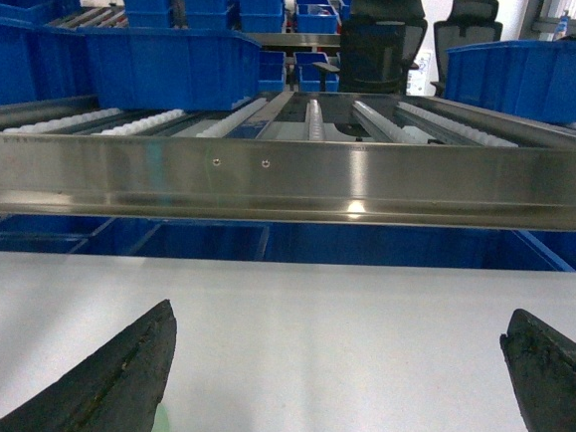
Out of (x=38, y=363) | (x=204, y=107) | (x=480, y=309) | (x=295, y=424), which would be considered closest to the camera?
(x=295, y=424)

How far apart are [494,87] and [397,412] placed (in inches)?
35.05

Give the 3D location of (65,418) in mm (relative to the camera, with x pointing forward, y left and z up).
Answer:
(64, 36, -32)

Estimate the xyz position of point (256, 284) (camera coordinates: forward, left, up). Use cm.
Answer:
(51.3, 4.1, -8.8)

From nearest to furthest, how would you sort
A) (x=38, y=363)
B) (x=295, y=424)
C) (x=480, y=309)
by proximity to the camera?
(x=295, y=424) < (x=38, y=363) < (x=480, y=309)

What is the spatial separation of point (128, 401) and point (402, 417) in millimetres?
333

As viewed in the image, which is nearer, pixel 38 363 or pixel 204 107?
pixel 38 363

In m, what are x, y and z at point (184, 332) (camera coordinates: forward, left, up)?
(0.438, 0.113, -0.129)

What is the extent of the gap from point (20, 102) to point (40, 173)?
1.730 feet

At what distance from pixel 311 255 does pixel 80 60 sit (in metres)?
0.741

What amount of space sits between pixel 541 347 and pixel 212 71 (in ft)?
3.092

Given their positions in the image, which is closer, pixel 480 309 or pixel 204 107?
pixel 480 309

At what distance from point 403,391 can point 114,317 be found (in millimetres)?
327

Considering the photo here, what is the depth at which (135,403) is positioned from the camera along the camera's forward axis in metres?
0.080

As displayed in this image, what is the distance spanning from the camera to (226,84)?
36.89 inches

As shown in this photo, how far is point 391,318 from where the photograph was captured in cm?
46.0

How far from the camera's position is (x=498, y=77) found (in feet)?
3.113

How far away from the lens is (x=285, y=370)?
0.394 m

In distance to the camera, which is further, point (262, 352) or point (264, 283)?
point (264, 283)

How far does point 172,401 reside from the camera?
14.21 inches

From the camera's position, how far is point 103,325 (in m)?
0.450

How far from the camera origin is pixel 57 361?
0.407 metres

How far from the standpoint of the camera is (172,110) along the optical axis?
0.946 meters
